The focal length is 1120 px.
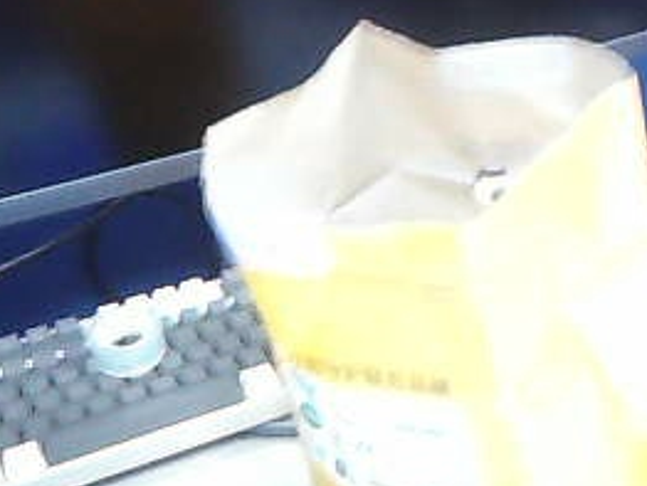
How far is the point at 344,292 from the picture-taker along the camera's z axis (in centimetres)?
37.0

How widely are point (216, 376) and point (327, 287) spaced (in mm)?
335

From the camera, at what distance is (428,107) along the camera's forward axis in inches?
18.42

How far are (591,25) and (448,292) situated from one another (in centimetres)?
42.3

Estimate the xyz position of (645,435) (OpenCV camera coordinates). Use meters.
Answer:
(0.125, 0.074, 0.431)

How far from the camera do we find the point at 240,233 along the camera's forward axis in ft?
1.266

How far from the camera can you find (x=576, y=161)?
14.08 inches

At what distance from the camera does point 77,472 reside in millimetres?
654

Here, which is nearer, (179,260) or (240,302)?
(240,302)

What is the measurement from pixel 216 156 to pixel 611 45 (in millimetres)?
400

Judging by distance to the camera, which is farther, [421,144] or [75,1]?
[75,1]

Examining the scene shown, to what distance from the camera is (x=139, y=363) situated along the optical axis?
702 millimetres

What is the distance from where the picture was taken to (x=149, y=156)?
64.1 centimetres

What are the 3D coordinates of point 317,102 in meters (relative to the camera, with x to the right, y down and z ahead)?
(-0.002, -0.058, 0.458)

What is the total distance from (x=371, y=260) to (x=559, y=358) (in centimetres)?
7.9

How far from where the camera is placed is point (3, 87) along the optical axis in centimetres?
59.7

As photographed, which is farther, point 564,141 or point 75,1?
point 75,1

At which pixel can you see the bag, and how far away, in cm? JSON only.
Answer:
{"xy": [497, 400], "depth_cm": 37.2}
